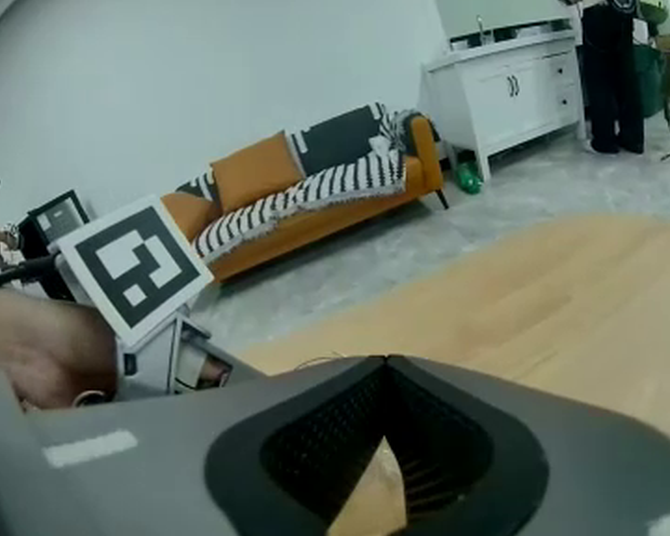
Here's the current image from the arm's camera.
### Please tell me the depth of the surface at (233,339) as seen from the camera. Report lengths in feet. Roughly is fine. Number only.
4

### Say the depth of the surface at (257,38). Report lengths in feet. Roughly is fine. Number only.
5

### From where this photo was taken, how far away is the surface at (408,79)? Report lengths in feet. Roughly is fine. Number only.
5

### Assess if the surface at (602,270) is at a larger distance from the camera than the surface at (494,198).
no

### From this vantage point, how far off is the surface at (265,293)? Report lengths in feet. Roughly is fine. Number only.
5

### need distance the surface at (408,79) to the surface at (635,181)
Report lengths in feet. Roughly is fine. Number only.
5

